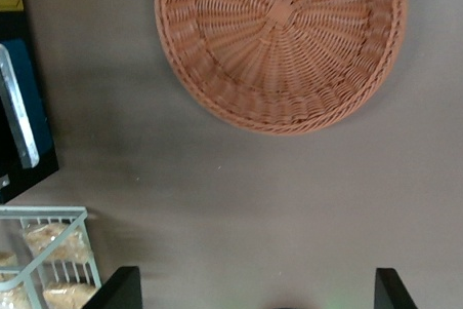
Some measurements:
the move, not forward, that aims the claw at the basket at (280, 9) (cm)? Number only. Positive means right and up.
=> 0.1, 16.5
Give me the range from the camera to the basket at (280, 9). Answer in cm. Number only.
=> 49.8
